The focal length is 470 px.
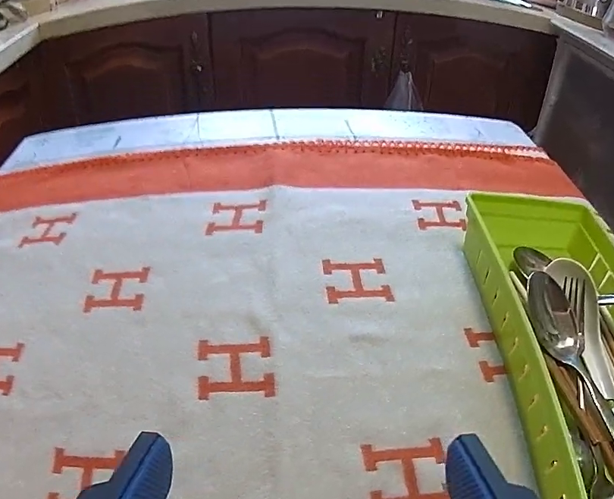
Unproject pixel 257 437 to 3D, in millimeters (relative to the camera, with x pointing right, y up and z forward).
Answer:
(-27, -100, 234)

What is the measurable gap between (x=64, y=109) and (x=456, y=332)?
2.996ft

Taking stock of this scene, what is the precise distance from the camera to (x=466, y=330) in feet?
0.972

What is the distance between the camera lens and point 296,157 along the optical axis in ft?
1.512

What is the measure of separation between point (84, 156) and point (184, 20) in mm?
471

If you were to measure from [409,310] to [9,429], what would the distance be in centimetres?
27.2

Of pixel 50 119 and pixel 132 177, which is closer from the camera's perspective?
pixel 132 177

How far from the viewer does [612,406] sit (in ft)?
0.781

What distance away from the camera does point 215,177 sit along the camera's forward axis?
431 mm

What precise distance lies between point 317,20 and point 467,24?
0.315m

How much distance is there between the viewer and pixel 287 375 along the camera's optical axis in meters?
0.266

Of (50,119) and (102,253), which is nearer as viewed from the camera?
(102,253)

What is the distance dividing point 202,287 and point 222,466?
5.34 inches

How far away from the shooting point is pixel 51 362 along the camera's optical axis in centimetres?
26.4

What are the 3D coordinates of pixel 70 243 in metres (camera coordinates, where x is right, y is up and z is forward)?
(-0.198, 0.010, 0.356)

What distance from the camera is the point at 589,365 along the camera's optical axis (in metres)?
0.265

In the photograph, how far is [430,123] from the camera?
55.5 centimetres

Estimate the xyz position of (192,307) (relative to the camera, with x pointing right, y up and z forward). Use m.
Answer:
(-0.077, -0.038, 0.306)

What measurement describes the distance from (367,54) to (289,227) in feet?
2.180

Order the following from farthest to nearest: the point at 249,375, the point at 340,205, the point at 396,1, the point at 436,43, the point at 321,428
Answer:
the point at 436,43, the point at 396,1, the point at 340,205, the point at 249,375, the point at 321,428

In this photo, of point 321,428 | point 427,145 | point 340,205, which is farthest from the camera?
point 427,145

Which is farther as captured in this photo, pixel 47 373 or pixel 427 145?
pixel 427 145

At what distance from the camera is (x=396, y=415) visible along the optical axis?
0.246 metres
